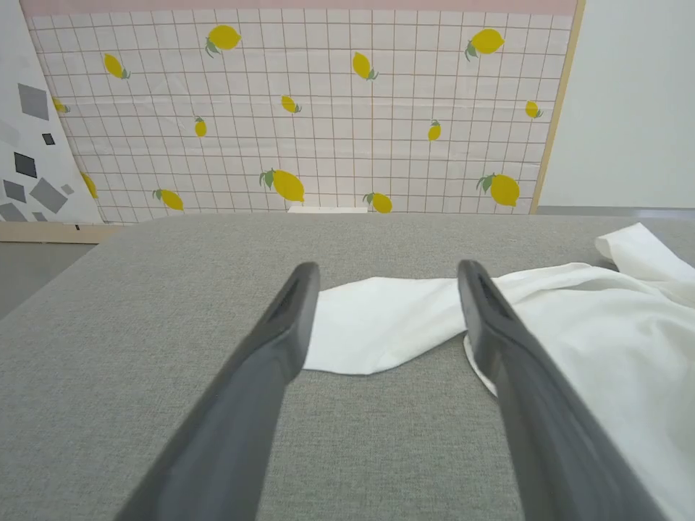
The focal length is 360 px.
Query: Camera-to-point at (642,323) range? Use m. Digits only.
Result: 0.217
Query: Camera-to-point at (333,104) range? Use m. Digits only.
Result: 0.853
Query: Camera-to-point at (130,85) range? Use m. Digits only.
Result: 0.870
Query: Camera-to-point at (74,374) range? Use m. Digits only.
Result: 0.265
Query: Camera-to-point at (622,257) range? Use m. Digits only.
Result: 0.280
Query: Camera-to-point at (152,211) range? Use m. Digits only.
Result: 1.057
